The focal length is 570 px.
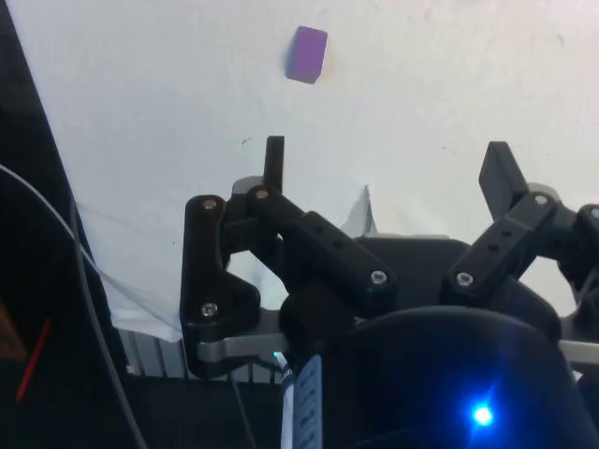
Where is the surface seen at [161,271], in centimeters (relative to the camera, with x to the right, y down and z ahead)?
(-20.4, 5.4, 83.0)

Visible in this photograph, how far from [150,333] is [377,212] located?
0.462 meters

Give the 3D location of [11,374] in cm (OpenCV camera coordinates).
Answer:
(-56.8, 27.5, 112.6)

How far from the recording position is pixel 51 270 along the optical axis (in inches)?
49.20

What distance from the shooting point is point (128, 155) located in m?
0.678

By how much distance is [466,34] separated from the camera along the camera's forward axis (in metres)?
0.548

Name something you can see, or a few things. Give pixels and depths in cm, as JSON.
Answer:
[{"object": "block", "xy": [307, 53], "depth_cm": 54.5}]

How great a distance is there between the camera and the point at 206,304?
14.1cm

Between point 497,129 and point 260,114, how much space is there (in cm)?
25.9

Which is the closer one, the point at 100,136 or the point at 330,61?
the point at 330,61

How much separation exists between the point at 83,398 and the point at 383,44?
88.6 centimetres

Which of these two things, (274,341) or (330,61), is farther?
(330,61)

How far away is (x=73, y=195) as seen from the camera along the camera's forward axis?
72.9 centimetres

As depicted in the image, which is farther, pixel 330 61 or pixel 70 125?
pixel 70 125

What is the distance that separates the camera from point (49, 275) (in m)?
1.245

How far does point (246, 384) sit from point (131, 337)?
0.241 m

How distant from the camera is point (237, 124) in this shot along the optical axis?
0.637 metres

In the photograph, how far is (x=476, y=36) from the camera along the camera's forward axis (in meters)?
0.549
